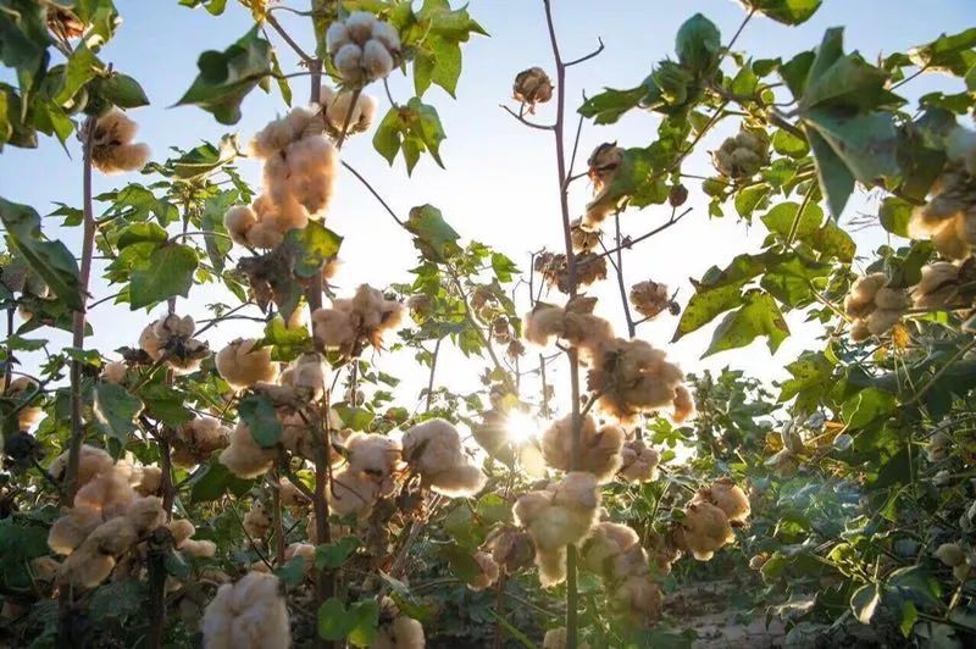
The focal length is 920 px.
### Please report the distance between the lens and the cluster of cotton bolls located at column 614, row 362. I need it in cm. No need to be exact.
78 centimeters

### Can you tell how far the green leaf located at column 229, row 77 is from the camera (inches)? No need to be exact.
30 inches

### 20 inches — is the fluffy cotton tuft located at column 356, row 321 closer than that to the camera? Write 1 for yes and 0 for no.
0

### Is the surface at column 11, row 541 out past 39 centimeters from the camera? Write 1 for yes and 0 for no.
1

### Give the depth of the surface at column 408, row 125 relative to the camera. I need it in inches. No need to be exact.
40 inches

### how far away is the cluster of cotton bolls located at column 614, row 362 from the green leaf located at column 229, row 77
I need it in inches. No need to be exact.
16 inches

